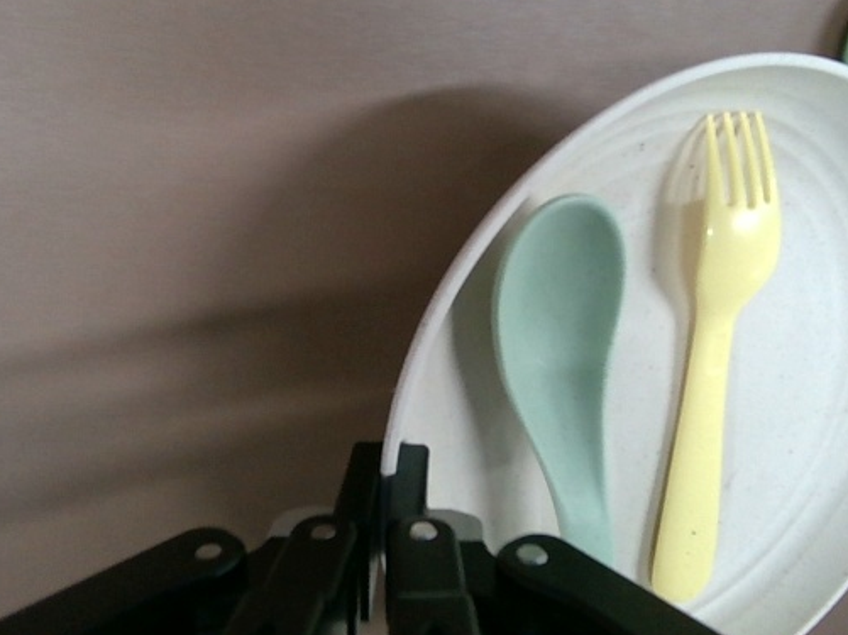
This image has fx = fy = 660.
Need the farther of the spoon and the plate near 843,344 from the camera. plate
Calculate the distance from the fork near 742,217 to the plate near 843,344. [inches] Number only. 3
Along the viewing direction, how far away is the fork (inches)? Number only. 7
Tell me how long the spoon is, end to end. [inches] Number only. 3
